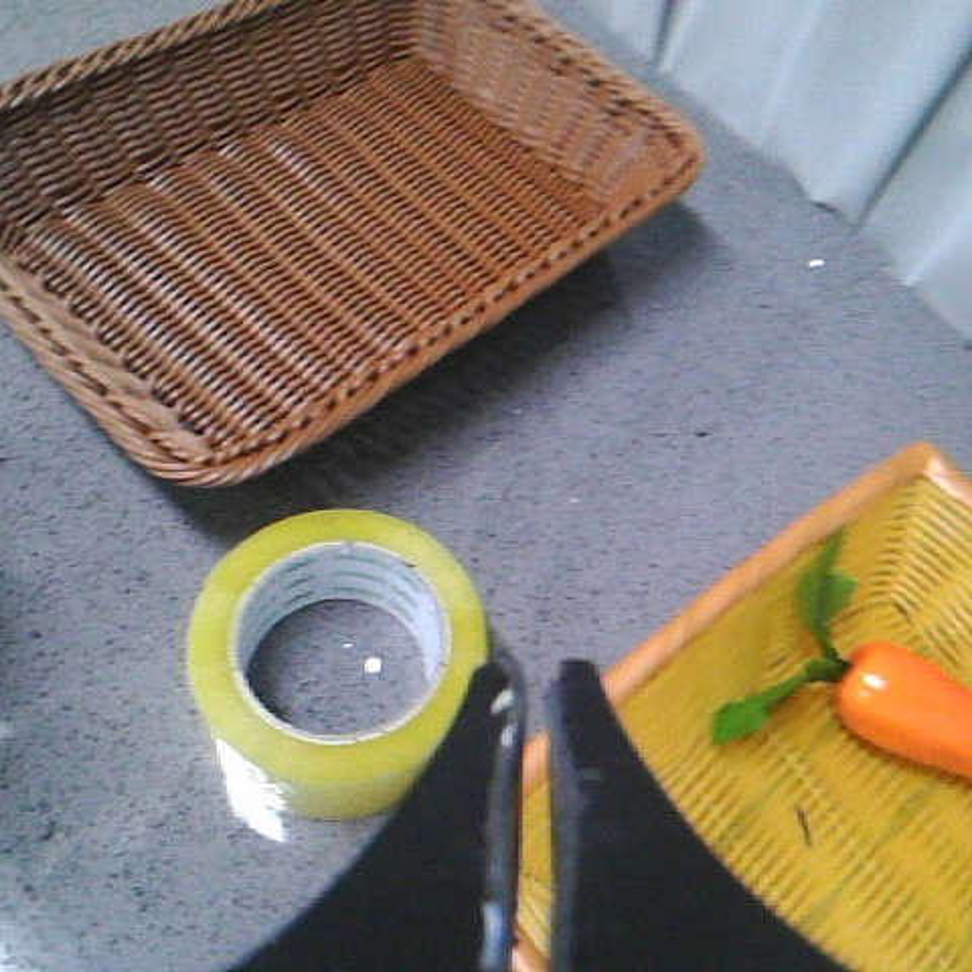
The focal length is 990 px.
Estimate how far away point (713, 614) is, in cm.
38.1
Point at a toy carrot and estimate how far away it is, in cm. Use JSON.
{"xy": [898, 699], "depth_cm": 40.1}
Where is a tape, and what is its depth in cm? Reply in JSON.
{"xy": [331, 555], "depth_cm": 39.7}
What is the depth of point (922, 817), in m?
0.41
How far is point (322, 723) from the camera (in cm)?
40.3
